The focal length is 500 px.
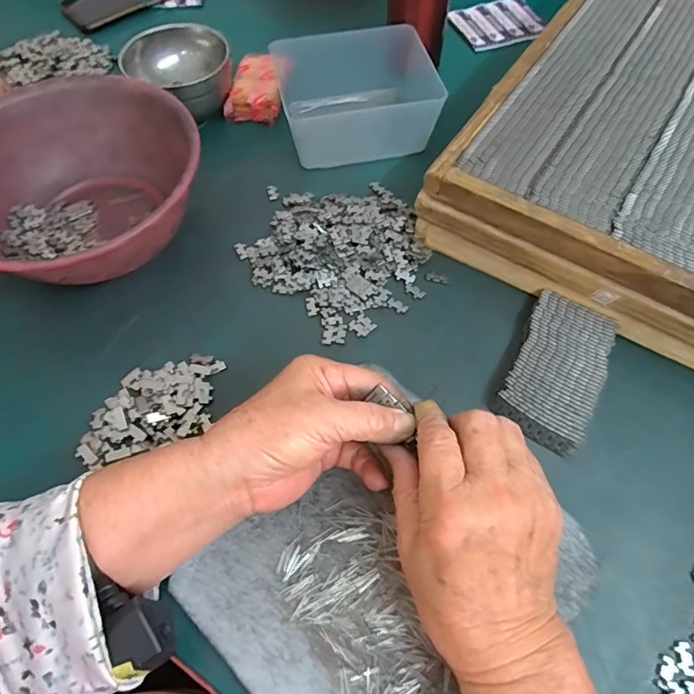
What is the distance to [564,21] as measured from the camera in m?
0.50

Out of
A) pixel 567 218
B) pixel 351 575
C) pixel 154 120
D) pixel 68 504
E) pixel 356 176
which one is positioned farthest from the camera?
pixel 356 176

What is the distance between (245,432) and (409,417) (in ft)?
0.31

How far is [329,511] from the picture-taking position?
333 mm

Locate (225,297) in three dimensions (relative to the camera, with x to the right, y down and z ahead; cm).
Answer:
(-10.5, -4.2, 43.2)

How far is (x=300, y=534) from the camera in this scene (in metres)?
0.33

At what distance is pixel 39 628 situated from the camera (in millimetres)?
241

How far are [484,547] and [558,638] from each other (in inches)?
2.41

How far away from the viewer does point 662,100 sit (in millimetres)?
435

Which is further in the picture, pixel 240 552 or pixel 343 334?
pixel 343 334

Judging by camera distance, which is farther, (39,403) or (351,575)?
(39,403)

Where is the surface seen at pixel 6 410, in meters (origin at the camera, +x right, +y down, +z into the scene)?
(-0.264, 0.049, 0.389)

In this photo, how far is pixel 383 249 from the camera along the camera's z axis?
44.7cm

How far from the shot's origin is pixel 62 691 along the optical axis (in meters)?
0.24

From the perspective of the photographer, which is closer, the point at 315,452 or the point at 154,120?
the point at 315,452

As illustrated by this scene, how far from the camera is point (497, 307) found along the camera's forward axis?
425 mm

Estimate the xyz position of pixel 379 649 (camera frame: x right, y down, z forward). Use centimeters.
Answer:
(1.9, 17.7, 29.1)

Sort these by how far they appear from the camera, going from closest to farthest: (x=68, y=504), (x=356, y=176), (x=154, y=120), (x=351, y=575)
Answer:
(x=68, y=504)
(x=351, y=575)
(x=154, y=120)
(x=356, y=176)

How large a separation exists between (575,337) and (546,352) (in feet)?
0.10

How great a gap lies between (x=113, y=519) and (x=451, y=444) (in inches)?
7.00

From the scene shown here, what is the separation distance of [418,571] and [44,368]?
0.34 m

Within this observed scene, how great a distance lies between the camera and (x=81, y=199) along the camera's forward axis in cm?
49.5
